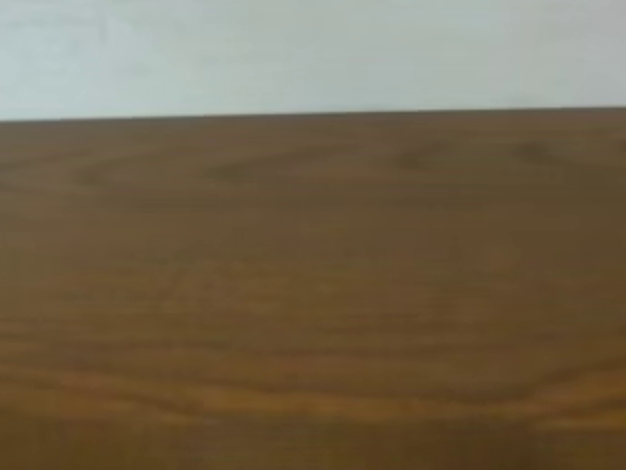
distance from camera to the spot at <106, 399>? (Unit: centimetres)
=> 34.6
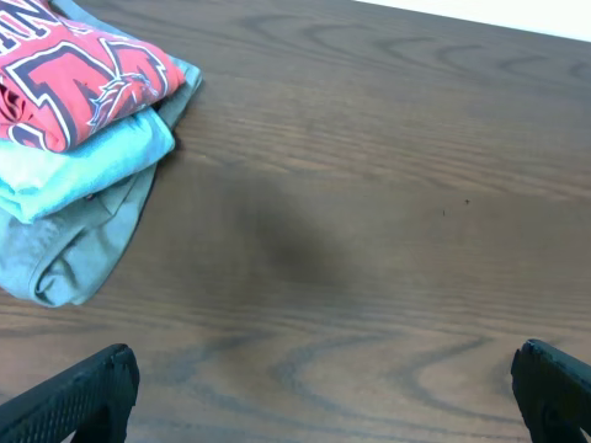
distance from camera to the spot at <285, 414>? (Unit: centimetres)
=> 33.9
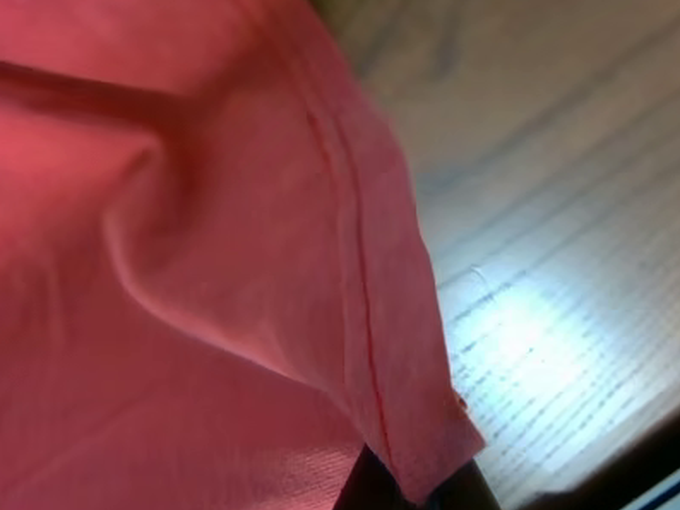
distance from camera to the spot at <173, 425>? (Unit: centimetres)
=> 24.2
